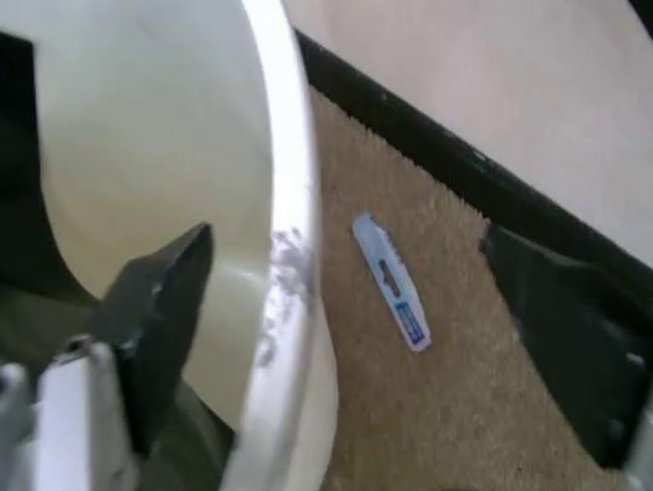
Comparing how far the spot at x=450, y=12 and the spot at x=384, y=342 are from the camera, the farther is the spot at x=384, y=342.
From the camera's viewpoint, the closer of the spot at x=641, y=95 and the spot at x=192, y=143 is the spot at x=192, y=143.
The vector from the spot at x=192, y=143 to the spot at x=641, y=95 has a length of 23.0 centimetres.
A straight line from the spot at x=411, y=293 to the spot at x=532, y=79 would be 16.3 centimetres long.
The camera sees the spot at x=411, y=293 at a depth of 35.6 centimetres.
